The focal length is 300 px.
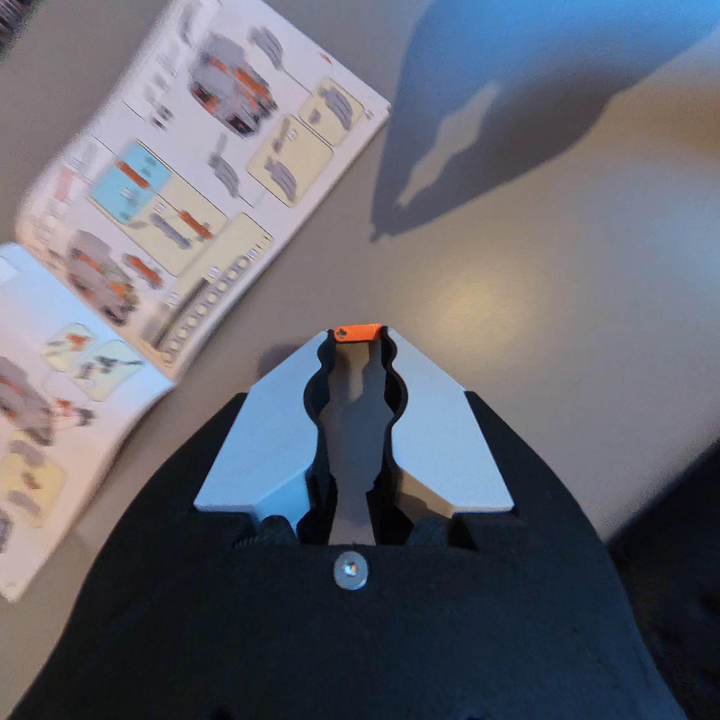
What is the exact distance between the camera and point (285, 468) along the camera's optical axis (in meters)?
0.07

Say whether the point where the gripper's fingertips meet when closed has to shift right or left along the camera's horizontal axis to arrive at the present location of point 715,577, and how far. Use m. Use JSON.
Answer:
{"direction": "right", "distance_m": 0.151}

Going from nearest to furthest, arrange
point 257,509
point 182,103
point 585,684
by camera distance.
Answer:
point 585,684 < point 257,509 < point 182,103

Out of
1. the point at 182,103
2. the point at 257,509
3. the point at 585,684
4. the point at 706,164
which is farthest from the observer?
the point at 182,103

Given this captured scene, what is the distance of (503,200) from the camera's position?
15.1cm

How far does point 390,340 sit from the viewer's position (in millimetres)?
122

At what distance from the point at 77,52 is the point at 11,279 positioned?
132 millimetres

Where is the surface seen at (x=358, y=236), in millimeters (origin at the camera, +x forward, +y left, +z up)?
(159, 1, 65)

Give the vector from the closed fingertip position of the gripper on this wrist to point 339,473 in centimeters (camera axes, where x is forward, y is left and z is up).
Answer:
(1.3, 1.0, -7.6)

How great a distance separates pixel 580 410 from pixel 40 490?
0.998ft

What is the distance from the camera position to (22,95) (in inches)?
6.83

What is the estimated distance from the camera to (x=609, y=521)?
0.496 ft

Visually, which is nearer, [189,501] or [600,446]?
[189,501]

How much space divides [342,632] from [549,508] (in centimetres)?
4.7

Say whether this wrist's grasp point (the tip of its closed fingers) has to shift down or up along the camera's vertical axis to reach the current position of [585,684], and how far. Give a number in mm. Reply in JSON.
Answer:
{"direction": "down", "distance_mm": 56}

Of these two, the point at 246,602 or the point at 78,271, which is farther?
the point at 78,271

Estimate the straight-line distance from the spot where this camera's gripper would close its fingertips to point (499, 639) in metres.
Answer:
0.12

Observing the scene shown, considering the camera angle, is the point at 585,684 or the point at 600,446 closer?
the point at 585,684

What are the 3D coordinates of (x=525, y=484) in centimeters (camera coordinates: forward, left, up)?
(6.7, -3.7, -2.8)

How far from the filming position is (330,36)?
155 mm

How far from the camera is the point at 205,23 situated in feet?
0.52

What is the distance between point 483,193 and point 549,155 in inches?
1.38

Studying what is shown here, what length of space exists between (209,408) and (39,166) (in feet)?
0.56

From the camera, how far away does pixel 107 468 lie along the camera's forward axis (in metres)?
0.18

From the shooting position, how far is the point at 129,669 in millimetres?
41

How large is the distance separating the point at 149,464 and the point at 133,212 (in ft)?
0.47

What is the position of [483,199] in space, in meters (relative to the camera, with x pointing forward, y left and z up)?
(0.152, -0.062, 0.081)
